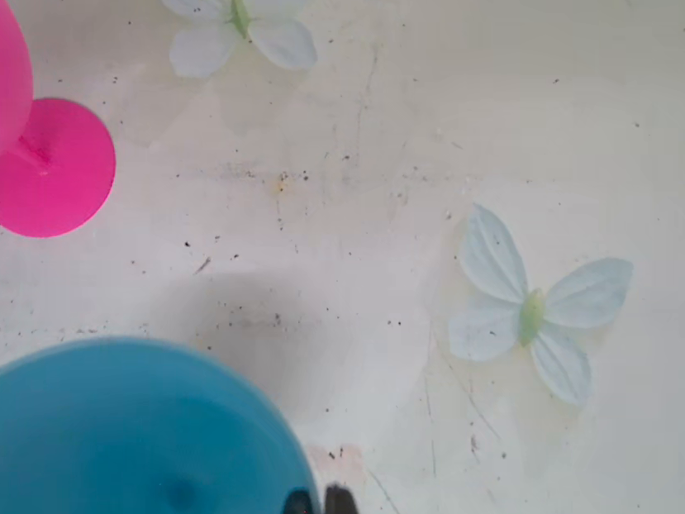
Operator: What's the depth of the surface at (426, 299) in this frame in meters? Just the number.
Robot: 0.321
Operator: How far is the surface at (596, 237) from where the picture was taken in meters? Just the number.
Robot: 0.339
Operator: Find the depth of the surface at (453, 54). Give it in meters. Just the number.
Robot: 0.341
Operator: Would the surface at (568, 183) be more than 0.14 meters from the camera in this shot? Reply YES or NO.
Robot: YES
Operator: How far away does the surface at (669, 442) sit from the point where this was shot in meters? Just the number.
Robot: 0.330
